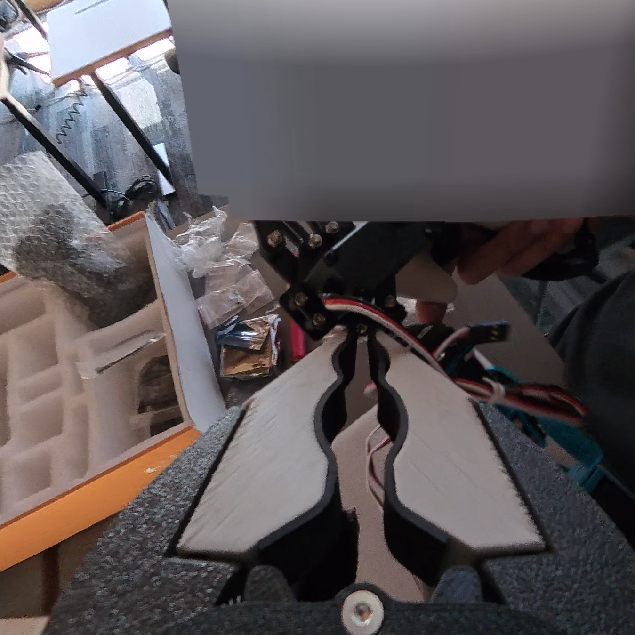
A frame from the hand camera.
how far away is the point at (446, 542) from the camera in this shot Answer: 0.059 m.
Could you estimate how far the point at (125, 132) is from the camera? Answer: Its depth is about 3.148 m.
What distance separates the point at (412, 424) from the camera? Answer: Somewhere near 0.085 m.
